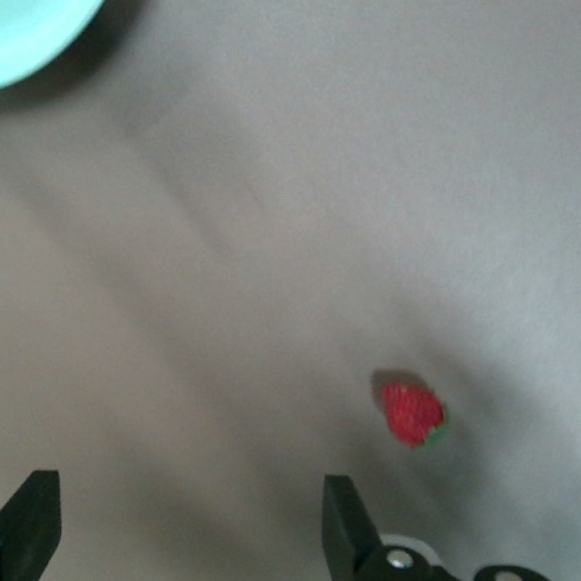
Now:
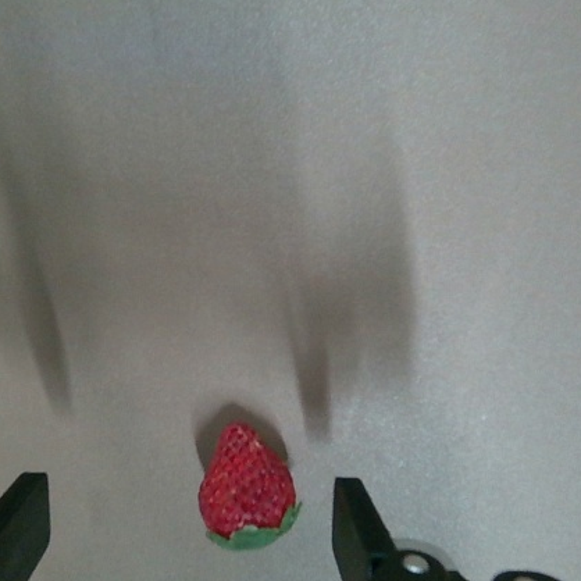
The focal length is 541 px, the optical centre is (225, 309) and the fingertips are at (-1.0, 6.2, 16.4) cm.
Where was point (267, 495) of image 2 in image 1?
[429, 410]
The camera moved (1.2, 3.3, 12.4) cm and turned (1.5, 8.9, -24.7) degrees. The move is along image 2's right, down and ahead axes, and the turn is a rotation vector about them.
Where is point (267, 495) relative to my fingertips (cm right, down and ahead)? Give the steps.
Match in image 1: (429, 410)
Lens distortion: small
Corrected for the turn = (429, 410) rotated by (-1.5, -8.9, 24.7) degrees = (280, 477)
Disparity in y = 477 - 495 = -18 px
Pixels from centre = 477 - 309 = 168 px
Depth = (focal length * move down - pixels from centre * move ahead) / disparity = (541 * 3.3 - 168 * 12.4) / (-18) = (1785.3 - 2083.2) / (-18) = -297.9 / (-18) = 16.5 cm
Right of the camera = (x - centre x) * depth / focal length = (267 - 225) * 16.5 / 541 = 1.3 cm
Down from the camera = (y - centre y) * depth / focal length = (495 - 309) * 16.5 / 541 = 5.7 cm
Offset = (right, down, depth) - fingertips = (1.3, 5.7, 16.5) - (-1.0, 6.2, 16.4) = (2.3, -0.5, 0.1) cm
Between the fingers? maybe
